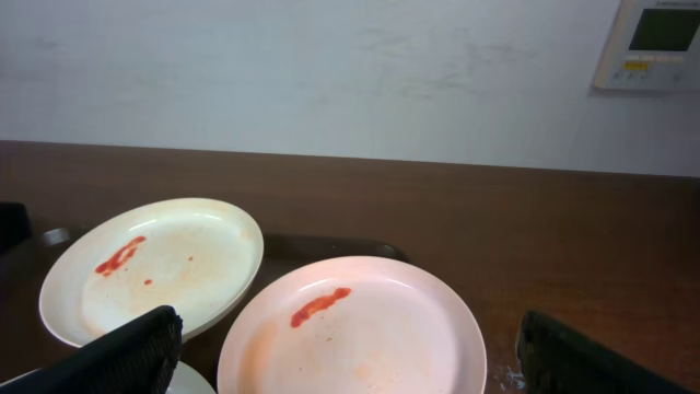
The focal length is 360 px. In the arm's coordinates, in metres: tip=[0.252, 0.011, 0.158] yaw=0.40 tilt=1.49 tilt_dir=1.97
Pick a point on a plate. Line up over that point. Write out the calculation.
Plate: pixel (358, 326)
Spot straight below the gripper: below the picture
Error right in the picture ≈ 0.013 m
Error up in the picture ≈ 0.141 m
Picture right, in the arm's axes = (cos(yaw), sin(yaw)) = (cos(0.40), sin(0.40)) = (0.921, 0.389)
Picture up, in the arm's axes = (-sin(yaw), cos(yaw)) = (-0.389, 0.921)
Move = error right × picture right + error up × picture up = 0.013 × (0.921, 0.389) + 0.141 × (-0.389, 0.921) = (-0.043, 0.135) m
New position = tip + move = (0.252, 0.011) + (-0.043, 0.135) = (0.209, 0.146) m
Length of the move = √((-0.043)² + 0.135²) = 0.142 m
Already lined up (within 0.02 m)? 0.142 ≥ 0.02, so no
